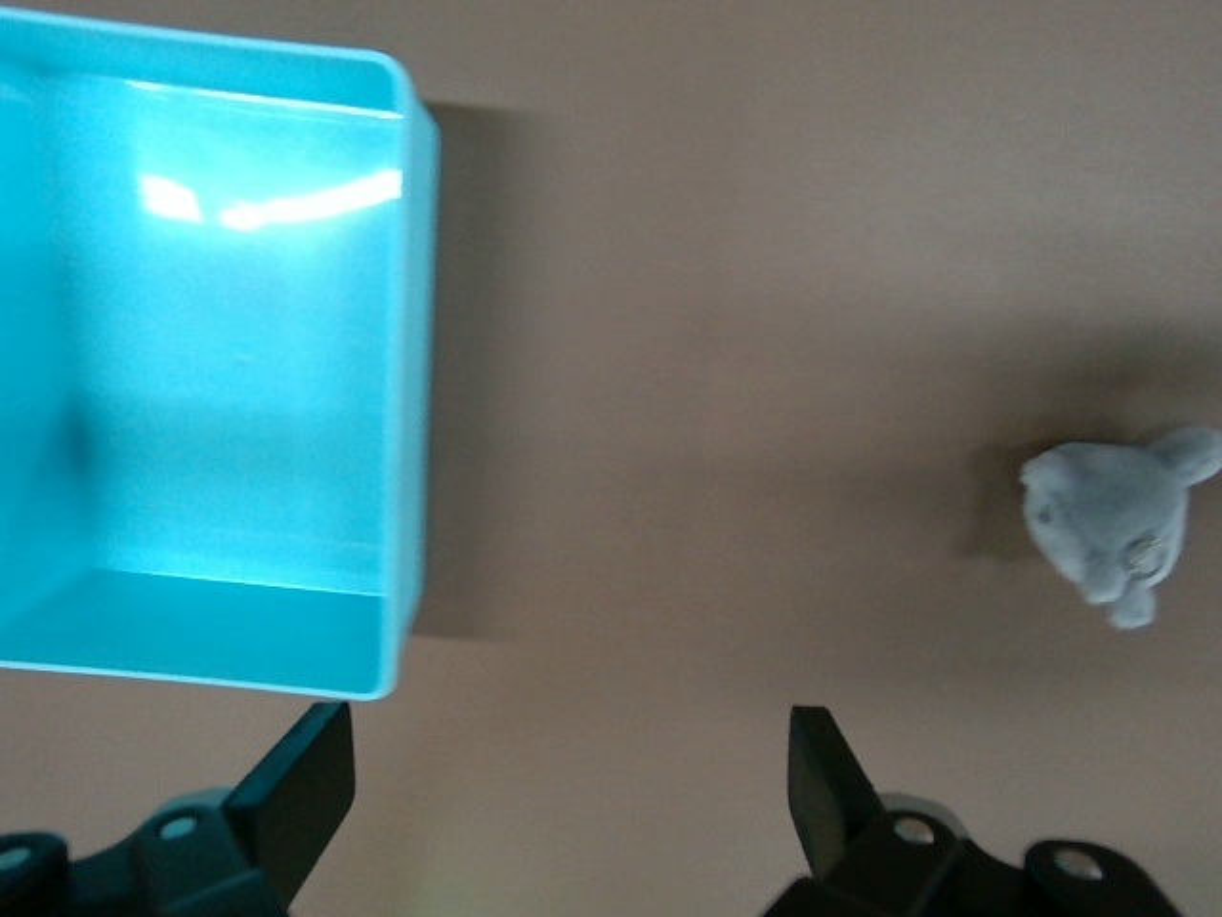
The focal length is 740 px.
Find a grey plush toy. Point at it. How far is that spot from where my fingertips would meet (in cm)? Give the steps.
Where the fingertips would meet: at (570, 746), depth ~ 16.4 cm
Grey plush toy: at (1104, 507), depth ~ 41.4 cm
Forward = object depth - fingertip depth = 41.4 - 16.4 = 25.0 cm
Right of the fingertips ~ 28.6 cm
Down from the fingertips ~ -3.9 cm
Total distance = sqrt(forward**2 + right**2 + down**2) = sqrt(25.0**2 + 28.6**2 + (-3.9)**2) = 38.2 cm
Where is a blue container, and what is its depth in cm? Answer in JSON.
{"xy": [218, 199], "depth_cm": 42.1}
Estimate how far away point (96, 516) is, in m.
0.476
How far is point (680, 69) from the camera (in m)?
0.403
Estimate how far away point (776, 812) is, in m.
0.547
